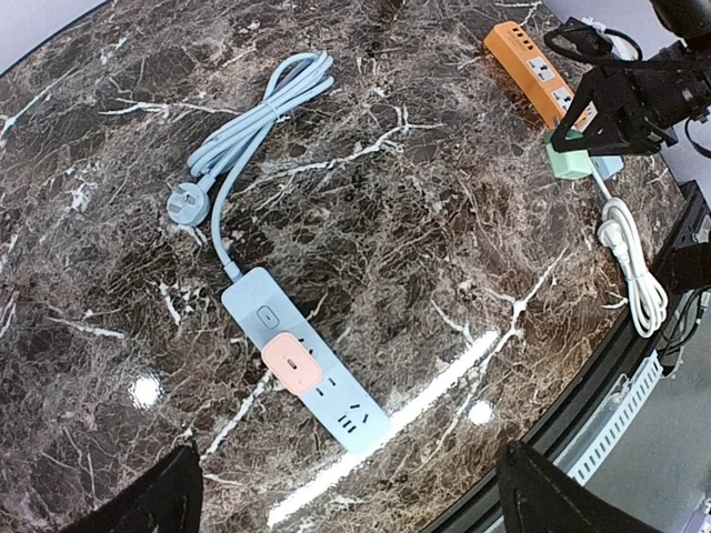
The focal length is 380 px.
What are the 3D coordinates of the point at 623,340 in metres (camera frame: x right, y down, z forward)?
(0.346, 0.091, 0.383)

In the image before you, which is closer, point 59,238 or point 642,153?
point 642,153

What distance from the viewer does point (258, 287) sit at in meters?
0.295

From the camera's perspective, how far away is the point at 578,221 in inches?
15.55

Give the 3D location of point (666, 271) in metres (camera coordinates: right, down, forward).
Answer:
(0.448, 0.005, 0.404)

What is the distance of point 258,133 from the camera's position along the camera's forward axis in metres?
0.318

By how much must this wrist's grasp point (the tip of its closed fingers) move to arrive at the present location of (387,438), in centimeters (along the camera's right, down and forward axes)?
(3.5, 9.9, 22.7)

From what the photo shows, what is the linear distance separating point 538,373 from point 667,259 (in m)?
0.290

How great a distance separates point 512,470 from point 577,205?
41.1cm

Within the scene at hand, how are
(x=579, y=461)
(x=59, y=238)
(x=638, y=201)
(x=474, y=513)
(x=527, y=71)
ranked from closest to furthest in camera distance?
1. (x=59, y=238)
2. (x=474, y=513)
3. (x=579, y=461)
4. (x=527, y=71)
5. (x=638, y=201)

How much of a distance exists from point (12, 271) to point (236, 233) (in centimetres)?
24.2

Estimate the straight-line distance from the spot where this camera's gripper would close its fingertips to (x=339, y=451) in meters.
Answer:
0.244

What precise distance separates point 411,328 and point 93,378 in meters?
0.295

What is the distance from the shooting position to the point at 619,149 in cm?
27.5

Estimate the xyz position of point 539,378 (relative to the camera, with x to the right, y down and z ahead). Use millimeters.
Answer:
(203, 116, 354)

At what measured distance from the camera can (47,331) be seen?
27.9 cm

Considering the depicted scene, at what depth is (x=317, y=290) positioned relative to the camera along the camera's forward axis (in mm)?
330

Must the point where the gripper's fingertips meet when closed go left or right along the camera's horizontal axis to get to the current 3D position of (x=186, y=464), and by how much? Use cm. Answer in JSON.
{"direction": "left", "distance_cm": 4.3}

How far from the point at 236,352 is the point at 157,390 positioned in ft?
0.264

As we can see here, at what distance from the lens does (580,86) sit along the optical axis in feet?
0.815

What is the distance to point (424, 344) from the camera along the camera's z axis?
1.112 feet

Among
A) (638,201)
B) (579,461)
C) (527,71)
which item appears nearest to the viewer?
(579,461)

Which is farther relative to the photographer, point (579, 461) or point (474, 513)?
point (579, 461)

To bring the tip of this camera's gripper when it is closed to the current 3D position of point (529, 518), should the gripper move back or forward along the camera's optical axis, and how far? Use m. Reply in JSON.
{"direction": "back", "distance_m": 0.018}

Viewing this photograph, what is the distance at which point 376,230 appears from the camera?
0.348m

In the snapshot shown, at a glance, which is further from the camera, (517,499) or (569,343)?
(569,343)

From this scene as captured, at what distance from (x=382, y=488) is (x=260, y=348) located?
0.174m
